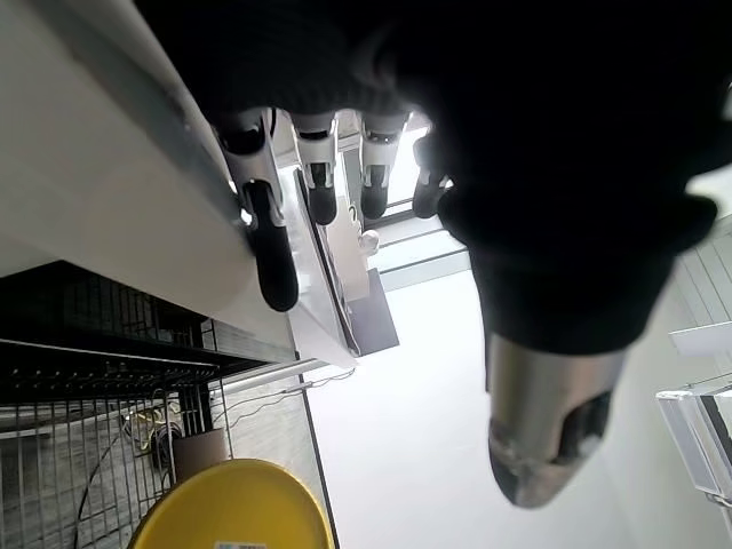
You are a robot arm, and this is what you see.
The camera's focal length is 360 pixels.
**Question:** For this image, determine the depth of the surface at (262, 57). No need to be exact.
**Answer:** Roughly 7 centimetres

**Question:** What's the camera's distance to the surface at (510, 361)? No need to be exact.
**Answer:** Roughly 7 centimetres

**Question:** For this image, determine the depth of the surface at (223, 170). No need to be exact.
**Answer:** Roughly 12 centimetres

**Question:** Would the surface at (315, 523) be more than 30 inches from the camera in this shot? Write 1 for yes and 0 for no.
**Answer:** 0

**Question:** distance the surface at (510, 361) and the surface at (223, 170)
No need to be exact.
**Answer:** Roughly 11 centimetres

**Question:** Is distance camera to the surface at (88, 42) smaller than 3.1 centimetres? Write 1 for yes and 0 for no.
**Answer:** 0

